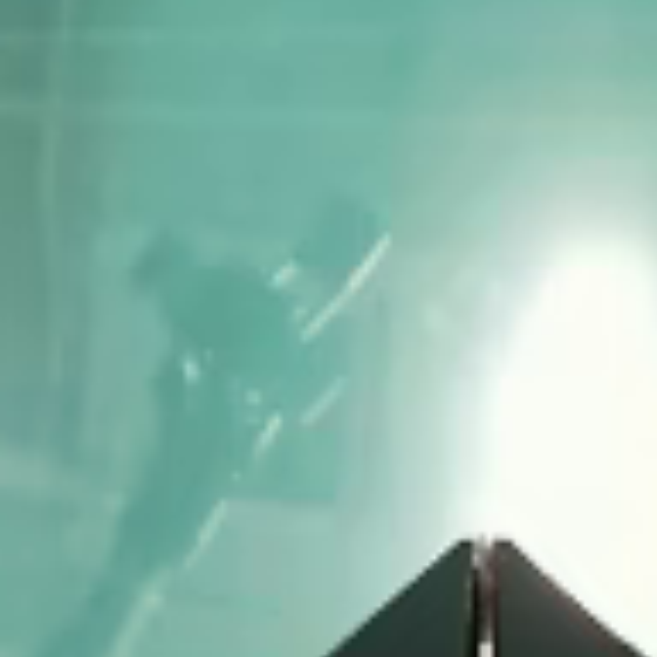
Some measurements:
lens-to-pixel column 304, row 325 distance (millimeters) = 506
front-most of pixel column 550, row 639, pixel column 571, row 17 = pixel column 550, row 639
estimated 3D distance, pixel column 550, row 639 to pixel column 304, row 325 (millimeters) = 368
